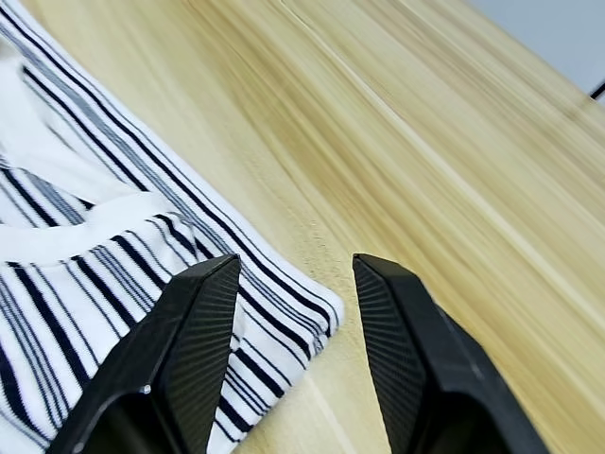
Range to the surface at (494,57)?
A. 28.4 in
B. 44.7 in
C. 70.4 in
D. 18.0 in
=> D
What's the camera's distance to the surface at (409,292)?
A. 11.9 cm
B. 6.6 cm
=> B
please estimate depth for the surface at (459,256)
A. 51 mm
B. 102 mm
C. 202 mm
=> C
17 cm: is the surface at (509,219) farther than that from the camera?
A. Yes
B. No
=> A
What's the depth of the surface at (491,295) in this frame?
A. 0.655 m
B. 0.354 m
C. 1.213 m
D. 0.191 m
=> D
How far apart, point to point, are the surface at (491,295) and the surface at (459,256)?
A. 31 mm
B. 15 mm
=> A
